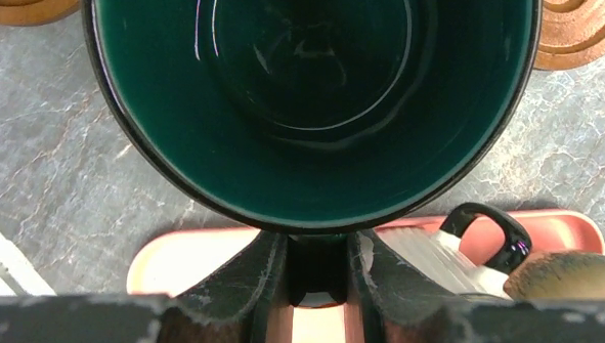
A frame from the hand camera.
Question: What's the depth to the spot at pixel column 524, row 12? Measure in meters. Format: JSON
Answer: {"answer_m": 0.092}

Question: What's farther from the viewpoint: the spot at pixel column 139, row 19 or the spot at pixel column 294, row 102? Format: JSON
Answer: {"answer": "spot at pixel column 294, row 102"}

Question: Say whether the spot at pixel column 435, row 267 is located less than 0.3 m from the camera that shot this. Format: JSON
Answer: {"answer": true}

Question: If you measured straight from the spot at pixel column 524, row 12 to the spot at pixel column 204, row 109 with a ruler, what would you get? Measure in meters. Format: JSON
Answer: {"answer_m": 0.087}

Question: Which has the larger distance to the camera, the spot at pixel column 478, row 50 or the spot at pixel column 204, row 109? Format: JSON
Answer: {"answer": "spot at pixel column 204, row 109"}

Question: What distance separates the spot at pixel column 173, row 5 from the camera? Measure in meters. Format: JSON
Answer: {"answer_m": 0.123}

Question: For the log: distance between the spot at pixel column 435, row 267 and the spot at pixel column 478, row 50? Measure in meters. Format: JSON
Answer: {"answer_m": 0.129}

